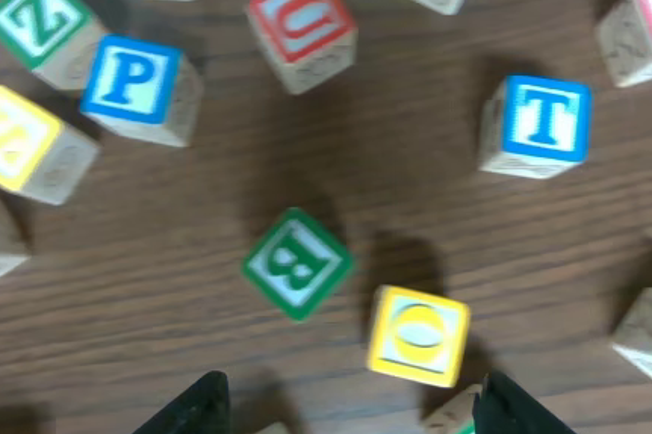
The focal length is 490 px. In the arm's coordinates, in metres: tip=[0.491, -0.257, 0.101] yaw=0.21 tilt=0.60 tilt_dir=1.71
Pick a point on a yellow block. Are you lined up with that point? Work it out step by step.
Yellow block: pixel (422, 360)
Spot straight below the gripper: (334, 348)
Error right in the picture ≈ 0.029 m
Error up in the picture ≈ -0.001 m
Picture right, in the arm's axes = (cos(yaw), sin(yaw)) = (cos(0.21), sin(0.21)) = (0.978, 0.208)
Picture up, in the arm's axes = (-sin(yaw), cos(yaw)) = (-0.208, 0.978)
Move = error right × picture right + error up × picture up = 0.029 × (0.978, 0.208) + (-0.001) × (-0.208, 0.978) = (0.029, 0.005) m
New position = tip + move = (0.491, -0.257) + (0.029, 0.005) = (0.520, -0.252) m
Length of the move = √(0.029² + 0.005²) = 0.029 m
Lined up (within 0.02 m)? 0.029 ≥ 0.02, so no
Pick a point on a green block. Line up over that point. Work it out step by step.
Green block: pixel (297, 265)
Spot straight below the gripper: (334, 348)
Error right in the picture ≈ -0.014 m
Error up in the picture ≈ 0.031 m
Picture right, in the arm's axes = (cos(yaw), sin(yaw)) = (cos(0.21), sin(0.21)) = (0.978, 0.208)
Picture up, in the arm's axes = (-sin(yaw), cos(yaw)) = (-0.208, 0.978)
Move = error right × picture right + error up × picture up = -0.014 × (0.978, 0.208) + 0.031 × (-0.208, 0.978) = (-0.020, 0.027) m
New position = tip + move = (0.491, -0.257) + (-0.020, 0.027) = (0.471, -0.230) m
Length of the move = √((-0.020)² + 0.027²) = 0.034 m
Lined up already (within 0.02 m)? 0.034 ≥ 0.02, so no
